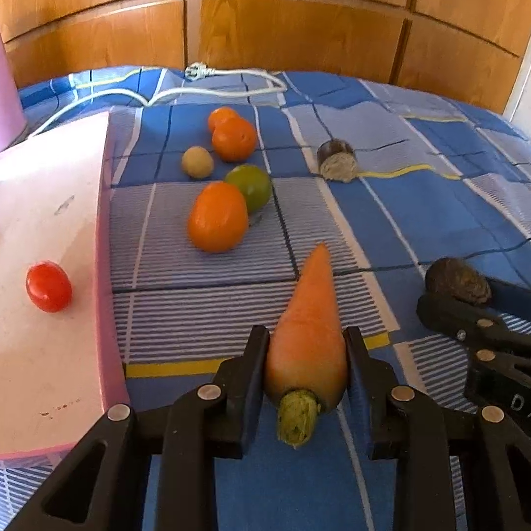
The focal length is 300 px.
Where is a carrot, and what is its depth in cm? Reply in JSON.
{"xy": [305, 379], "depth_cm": 9.4}
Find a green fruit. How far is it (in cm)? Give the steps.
Location: (250, 179)
Edges: (238, 165), (265, 204)
Span in pixels = sqrt((265 - 238)^2 + (204 - 165)^2) = 47 px
Actual span: about 3.2 cm
Depth = focal length * actual span / span in pixels = 300 * 3.2 / 47 = 20.4 cm
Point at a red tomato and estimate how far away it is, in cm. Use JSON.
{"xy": [48, 284], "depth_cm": 11.2}
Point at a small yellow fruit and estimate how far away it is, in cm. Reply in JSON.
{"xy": [195, 163], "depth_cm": 21.8}
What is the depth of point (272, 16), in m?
0.383
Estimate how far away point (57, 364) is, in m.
0.106
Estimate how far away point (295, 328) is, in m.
0.108
